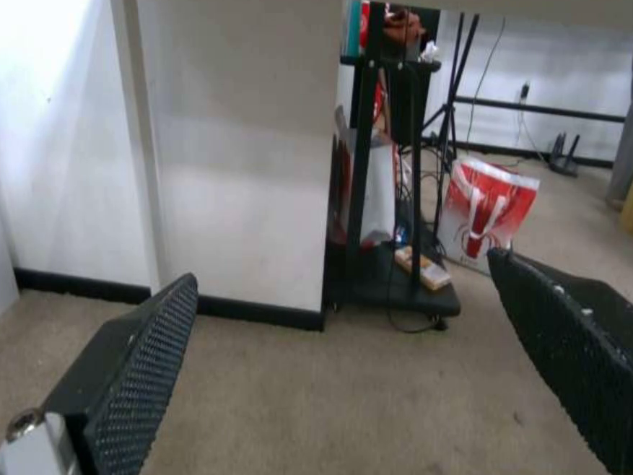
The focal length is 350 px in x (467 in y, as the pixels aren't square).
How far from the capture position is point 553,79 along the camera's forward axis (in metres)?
2.719

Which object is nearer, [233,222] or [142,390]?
[142,390]

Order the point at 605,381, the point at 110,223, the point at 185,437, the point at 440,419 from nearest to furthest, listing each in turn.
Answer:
the point at 605,381, the point at 185,437, the point at 440,419, the point at 110,223

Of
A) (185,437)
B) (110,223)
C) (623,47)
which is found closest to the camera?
(185,437)

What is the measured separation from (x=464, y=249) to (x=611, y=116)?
88.33 inches

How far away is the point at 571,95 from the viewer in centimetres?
275.1

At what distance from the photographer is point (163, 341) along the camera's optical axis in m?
0.095

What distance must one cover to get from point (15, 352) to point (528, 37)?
126.89 inches

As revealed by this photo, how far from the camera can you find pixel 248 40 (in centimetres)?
78.0

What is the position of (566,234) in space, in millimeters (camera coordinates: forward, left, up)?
(1781, -1271, 9)

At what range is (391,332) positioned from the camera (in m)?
1.045

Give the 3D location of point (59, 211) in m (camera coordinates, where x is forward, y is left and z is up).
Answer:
(0.941, 0.698, 0.054)

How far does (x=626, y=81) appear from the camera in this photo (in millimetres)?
2701

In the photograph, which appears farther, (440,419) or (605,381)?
(440,419)

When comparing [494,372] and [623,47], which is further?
[623,47]

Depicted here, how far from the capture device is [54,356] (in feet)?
2.799

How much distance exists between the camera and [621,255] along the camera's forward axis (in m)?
1.669

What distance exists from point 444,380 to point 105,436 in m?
0.964

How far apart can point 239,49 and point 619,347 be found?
822 millimetres

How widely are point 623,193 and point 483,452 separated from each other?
2177 mm

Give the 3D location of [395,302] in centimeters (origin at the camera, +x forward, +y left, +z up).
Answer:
(104.5, -23.8, -14.7)

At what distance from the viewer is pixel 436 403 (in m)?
0.859

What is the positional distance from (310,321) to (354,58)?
0.555 meters
